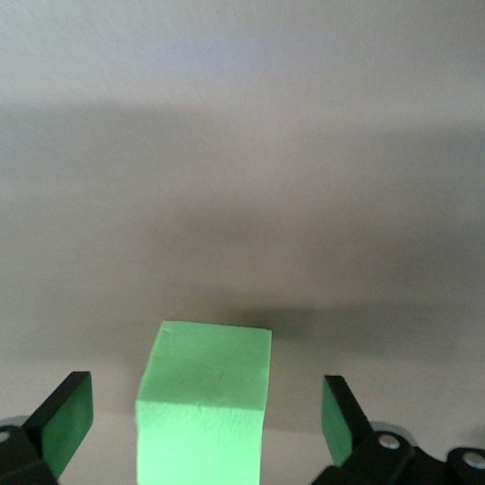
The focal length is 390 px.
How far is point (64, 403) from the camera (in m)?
0.125
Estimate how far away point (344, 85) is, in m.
0.160
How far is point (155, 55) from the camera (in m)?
0.161
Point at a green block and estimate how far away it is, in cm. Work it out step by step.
Pixel: (205, 400)
Edge pixels: (137, 400), (263, 412)
Span in the image = sqrt((263 - 137)**2 + (412 - 400)**2) = 127 px
Real span ~ 5.5 cm
Depth = focal length * real span / span in the image = 390 * 5.5 / 127 = 16.9 cm
